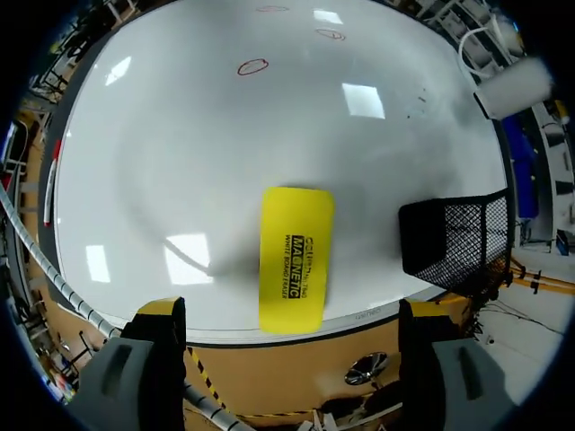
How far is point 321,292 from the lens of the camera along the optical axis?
0.129 meters

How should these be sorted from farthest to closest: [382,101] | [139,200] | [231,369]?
1. [231,369]
2. [382,101]
3. [139,200]

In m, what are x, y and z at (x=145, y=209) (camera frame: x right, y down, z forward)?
(-0.135, -0.009, 0.135)

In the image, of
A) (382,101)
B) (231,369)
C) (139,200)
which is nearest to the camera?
(139,200)

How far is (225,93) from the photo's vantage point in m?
0.143

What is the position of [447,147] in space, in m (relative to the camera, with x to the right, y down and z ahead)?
(0.210, -0.097, 0.177)

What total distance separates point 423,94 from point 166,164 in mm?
323

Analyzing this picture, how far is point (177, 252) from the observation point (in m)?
0.141

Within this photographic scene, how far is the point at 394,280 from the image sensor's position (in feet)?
0.551

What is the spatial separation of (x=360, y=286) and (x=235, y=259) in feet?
0.379

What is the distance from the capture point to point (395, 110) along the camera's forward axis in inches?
6.50

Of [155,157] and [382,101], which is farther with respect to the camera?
[382,101]

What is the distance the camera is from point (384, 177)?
0.536 feet

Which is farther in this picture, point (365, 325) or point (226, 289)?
point (365, 325)

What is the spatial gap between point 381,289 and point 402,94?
229 millimetres

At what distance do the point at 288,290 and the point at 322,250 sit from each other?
3.7 cm

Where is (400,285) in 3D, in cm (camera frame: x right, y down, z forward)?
(11.4, 6.9, 16.9)

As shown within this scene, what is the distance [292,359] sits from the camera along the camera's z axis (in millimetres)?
959

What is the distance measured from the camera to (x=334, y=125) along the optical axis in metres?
0.156

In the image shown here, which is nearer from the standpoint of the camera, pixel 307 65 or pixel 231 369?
pixel 307 65

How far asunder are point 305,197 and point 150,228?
0.457ft

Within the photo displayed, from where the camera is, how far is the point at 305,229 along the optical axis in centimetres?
12.7

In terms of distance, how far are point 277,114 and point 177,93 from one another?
0.366ft
